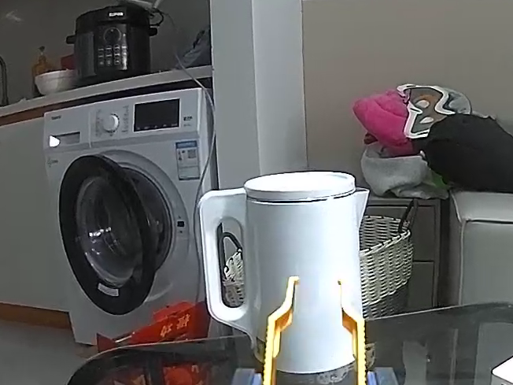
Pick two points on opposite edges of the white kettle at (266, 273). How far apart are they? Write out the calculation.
Real size: about 18.7 cm
Edge pixels: (204, 273), (359, 273)
Size in pixels = 359 - 204 = 155 px
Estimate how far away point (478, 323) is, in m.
0.67
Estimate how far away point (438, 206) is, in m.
1.35
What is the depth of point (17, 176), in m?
1.57
